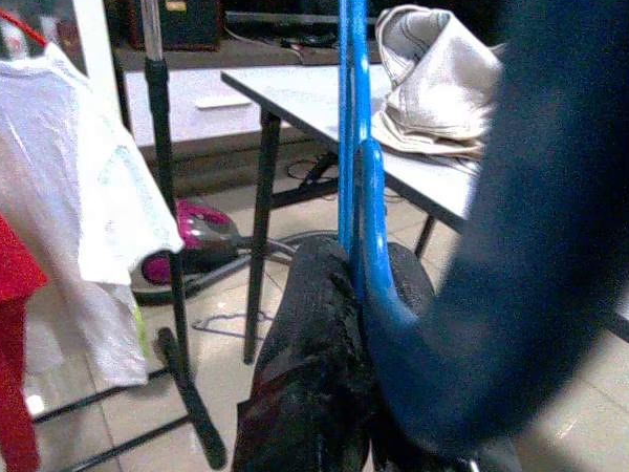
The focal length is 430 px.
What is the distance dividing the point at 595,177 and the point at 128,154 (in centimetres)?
55.0

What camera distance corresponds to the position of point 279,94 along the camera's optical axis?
2.125ft

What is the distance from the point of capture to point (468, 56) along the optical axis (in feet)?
1.611

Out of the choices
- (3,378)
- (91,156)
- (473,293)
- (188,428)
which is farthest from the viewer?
(188,428)

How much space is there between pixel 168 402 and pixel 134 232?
1.758 ft

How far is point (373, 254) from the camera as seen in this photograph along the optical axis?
71mm

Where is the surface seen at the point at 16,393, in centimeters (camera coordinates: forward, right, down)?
(65.0, -44.9, 23.7)

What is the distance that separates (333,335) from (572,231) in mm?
34

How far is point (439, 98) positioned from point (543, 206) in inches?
19.27

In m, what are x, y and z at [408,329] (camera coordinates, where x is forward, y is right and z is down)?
(0.064, 0.014, 0.014)

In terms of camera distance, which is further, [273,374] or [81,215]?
[81,215]

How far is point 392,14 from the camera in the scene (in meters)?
0.505

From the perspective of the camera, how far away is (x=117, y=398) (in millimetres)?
940

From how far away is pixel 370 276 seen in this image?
0.069 meters

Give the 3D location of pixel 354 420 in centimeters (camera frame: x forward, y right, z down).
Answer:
(6.3, 0.6, 2.7)

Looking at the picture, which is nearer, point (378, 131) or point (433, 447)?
point (433, 447)

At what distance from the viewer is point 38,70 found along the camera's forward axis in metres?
0.472

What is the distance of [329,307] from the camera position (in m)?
0.067

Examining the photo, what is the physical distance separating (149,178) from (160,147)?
151 mm

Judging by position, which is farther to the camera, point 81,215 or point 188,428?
point 188,428

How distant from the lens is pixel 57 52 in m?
0.464

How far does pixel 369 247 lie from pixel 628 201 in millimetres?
37

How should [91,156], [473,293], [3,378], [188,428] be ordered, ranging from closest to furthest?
[473,293]
[91,156]
[3,378]
[188,428]
